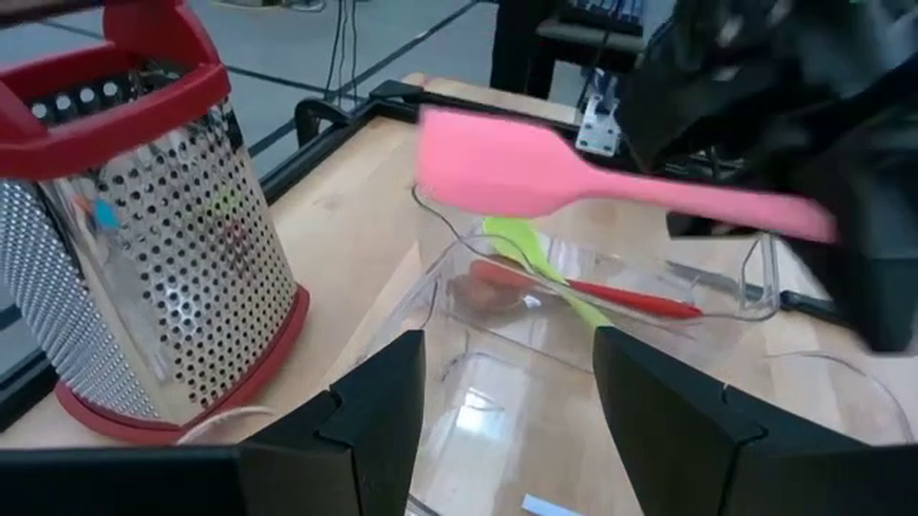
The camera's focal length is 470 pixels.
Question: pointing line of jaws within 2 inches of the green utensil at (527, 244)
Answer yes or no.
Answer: No

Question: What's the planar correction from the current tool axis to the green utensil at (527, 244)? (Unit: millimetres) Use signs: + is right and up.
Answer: [48, -76]

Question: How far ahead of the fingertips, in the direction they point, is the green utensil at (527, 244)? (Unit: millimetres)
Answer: 316

